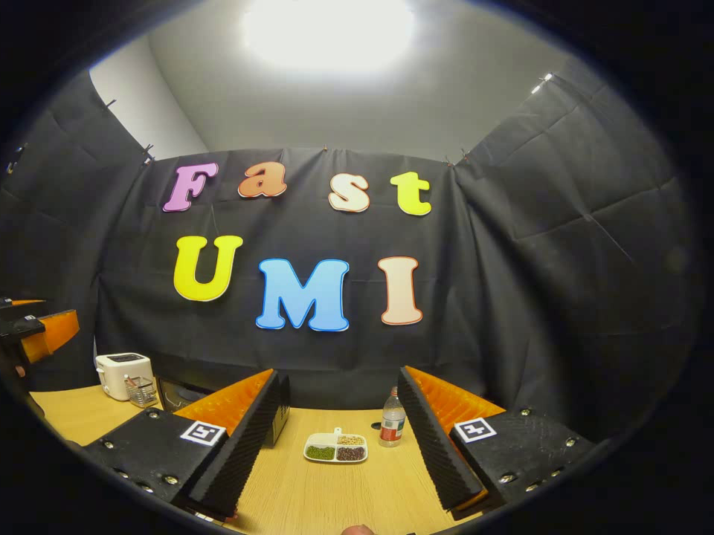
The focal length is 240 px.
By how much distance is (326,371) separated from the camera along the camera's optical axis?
2.541 feet

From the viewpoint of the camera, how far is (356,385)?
0.770 meters

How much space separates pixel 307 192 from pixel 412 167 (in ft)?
1.935

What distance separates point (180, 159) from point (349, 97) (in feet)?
5.035

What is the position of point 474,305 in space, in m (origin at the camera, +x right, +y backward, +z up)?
(0.492, -0.901, -0.172)

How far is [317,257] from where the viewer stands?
2.983 ft

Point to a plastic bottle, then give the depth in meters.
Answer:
(392, 426), 0.464 meters

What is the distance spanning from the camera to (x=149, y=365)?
511 mm

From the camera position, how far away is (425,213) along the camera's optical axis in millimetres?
1053

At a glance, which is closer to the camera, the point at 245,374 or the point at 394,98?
the point at 245,374

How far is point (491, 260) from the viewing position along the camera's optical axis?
0.895 m

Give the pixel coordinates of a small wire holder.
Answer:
(140, 391)

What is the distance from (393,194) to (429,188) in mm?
215

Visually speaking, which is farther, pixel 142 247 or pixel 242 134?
pixel 242 134

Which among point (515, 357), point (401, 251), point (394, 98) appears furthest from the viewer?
point (394, 98)

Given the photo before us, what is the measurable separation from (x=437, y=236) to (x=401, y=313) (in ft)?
1.375

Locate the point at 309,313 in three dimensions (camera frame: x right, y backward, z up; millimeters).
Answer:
(-169, -842, -191)

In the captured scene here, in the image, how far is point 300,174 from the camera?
3.405 feet

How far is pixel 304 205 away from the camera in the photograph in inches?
38.62
